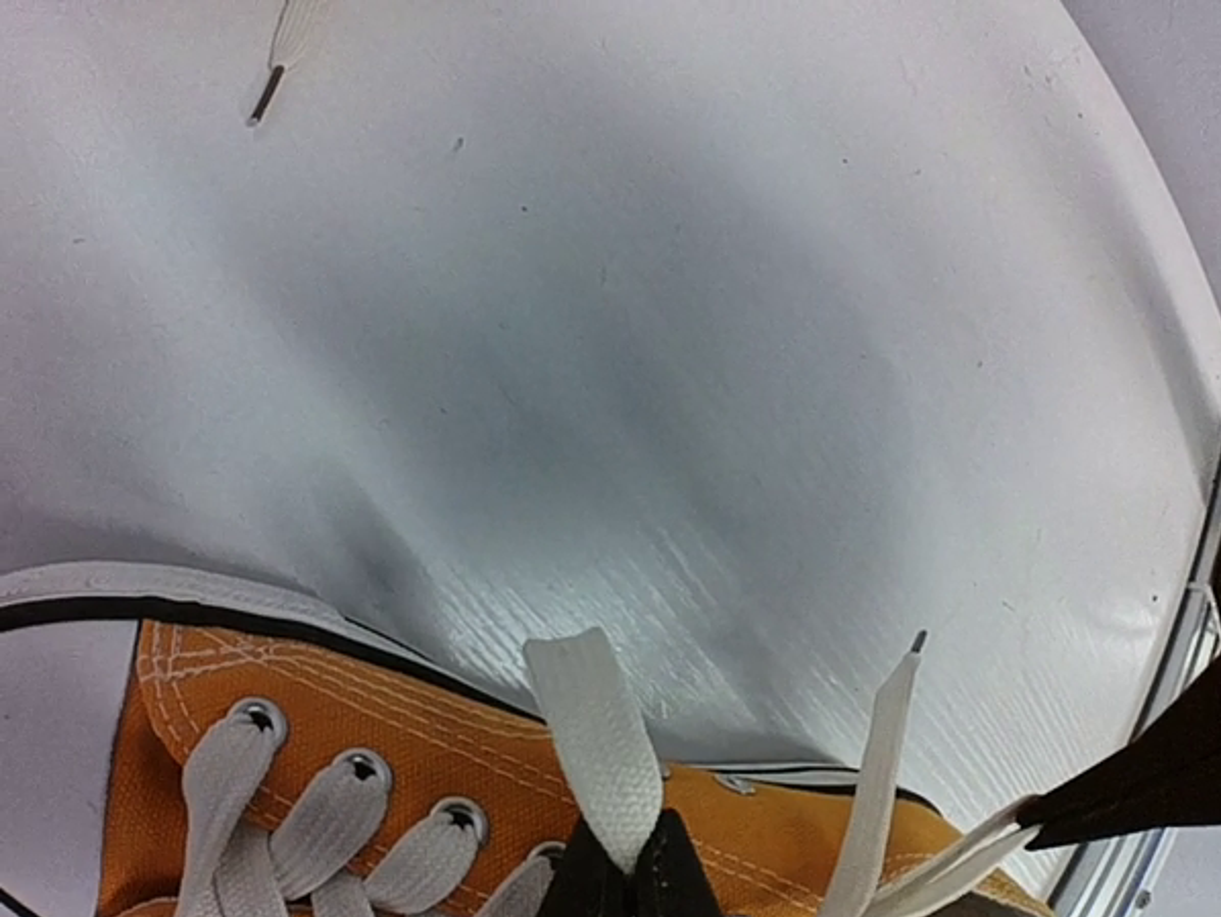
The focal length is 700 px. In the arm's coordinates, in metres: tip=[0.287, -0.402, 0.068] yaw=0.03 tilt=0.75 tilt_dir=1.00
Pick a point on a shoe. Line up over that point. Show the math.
Shoe: pixel (260, 795)
Going straight down, the gripper lands at: (507, 742)
Offset right in the picture: about -0.054 m
Offset up in the picture: about 0.005 m (measured in the arm's xy plane; from this camera angle, the point appears below the landing spot)
Picture right, in the arm's axes = (cos(yaw), sin(yaw)) = (cos(0.03), sin(0.03)) = (1.000, 0.030)
Picture up, in the arm's axes = (-sin(yaw), cos(yaw)) = (-0.030, 1.000)
Move = offset right * picture right + offset up * picture up = -0.054 * (1.000, 0.030) + 0.005 * (-0.030, 1.000) = (-0.054, 0.003) m
Target = tip + move = (0.287, -0.402) + (-0.054, 0.003) = (0.233, -0.399) m
Length of the move = sqrt((-0.054)^2 + 0.003^2) = 0.054 m
Lined up before moving (within 0.02 m)? 0.054 >= 0.02, so no
